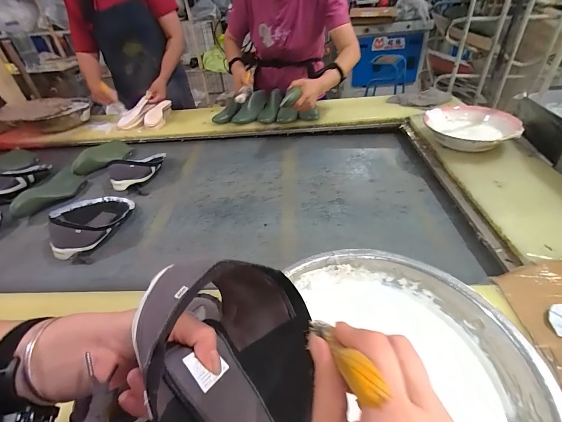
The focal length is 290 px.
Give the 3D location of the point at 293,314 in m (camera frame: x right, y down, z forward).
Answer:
(0.012, 0.099, 0.281)

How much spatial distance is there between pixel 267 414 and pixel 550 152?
3.152ft

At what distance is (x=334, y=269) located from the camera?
0.459 metres

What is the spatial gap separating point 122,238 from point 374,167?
78.2 centimetres

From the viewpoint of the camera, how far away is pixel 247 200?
0.862 meters

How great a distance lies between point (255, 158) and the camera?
3.461ft

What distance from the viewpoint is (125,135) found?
1250mm

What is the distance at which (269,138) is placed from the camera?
3.854 feet

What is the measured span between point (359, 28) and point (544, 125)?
212.0 centimetres

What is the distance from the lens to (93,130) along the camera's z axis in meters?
1.257

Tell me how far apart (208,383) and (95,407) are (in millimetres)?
78

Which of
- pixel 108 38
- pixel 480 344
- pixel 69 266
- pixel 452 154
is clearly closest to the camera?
pixel 480 344

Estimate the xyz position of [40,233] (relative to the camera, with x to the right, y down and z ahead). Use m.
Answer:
(-0.675, 0.063, 0.821)

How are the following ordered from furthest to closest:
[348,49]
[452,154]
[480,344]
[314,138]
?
1. [314,138]
2. [348,49]
3. [452,154]
4. [480,344]

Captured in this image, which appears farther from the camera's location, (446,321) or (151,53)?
(151,53)

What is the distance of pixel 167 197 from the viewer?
2.989 ft

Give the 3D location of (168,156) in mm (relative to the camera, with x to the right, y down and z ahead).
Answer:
(-439, -212, 1141)

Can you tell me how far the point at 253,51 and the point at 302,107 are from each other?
563 mm

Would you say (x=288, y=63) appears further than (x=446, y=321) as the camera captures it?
Yes

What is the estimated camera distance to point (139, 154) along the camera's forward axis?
3.821 feet

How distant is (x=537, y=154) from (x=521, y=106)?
7.47 inches

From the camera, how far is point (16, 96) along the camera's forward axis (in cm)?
142.3

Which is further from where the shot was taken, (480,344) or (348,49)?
(348,49)
